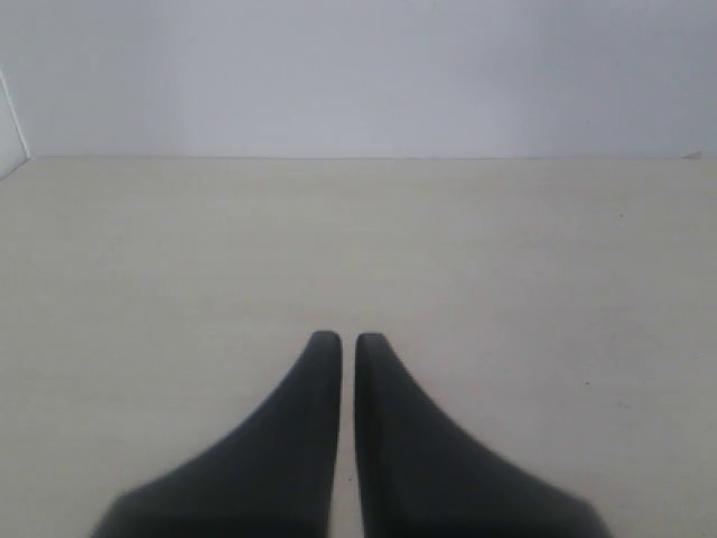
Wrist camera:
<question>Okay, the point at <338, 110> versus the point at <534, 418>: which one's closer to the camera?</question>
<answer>the point at <534, 418></answer>
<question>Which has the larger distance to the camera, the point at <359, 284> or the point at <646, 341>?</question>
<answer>the point at <359, 284></answer>
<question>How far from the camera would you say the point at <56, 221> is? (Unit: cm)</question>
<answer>56.3cm</answer>
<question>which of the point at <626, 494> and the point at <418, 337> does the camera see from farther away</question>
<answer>the point at <418, 337></answer>
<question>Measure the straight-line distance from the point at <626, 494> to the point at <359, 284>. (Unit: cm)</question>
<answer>23.9cm</answer>
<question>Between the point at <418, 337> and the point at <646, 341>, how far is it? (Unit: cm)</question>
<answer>16.2cm</answer>
